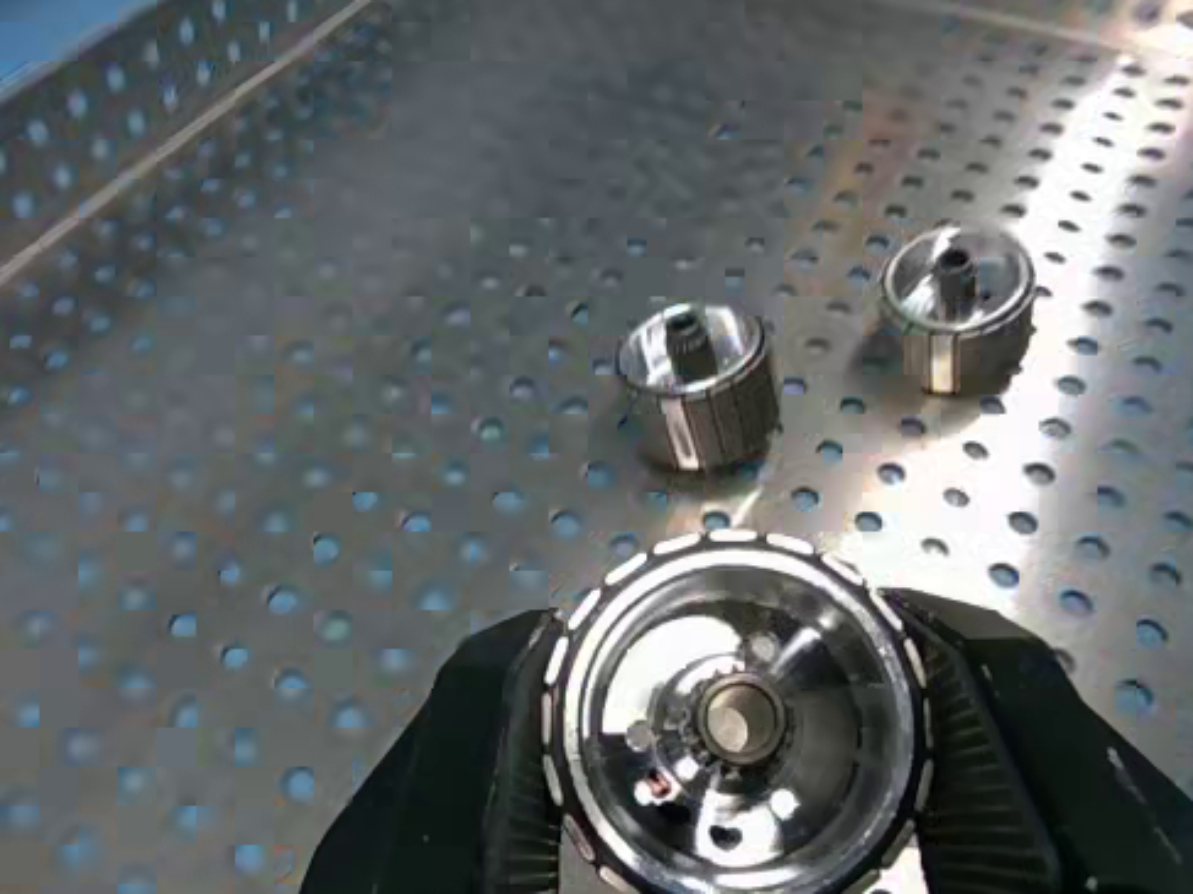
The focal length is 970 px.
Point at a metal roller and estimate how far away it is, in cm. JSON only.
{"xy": [684, 380], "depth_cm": 27.8}
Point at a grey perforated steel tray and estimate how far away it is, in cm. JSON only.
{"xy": [231, 412], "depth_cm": 31.3}
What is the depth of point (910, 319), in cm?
27.4
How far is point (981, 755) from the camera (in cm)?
7.7
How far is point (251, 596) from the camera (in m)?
0.27
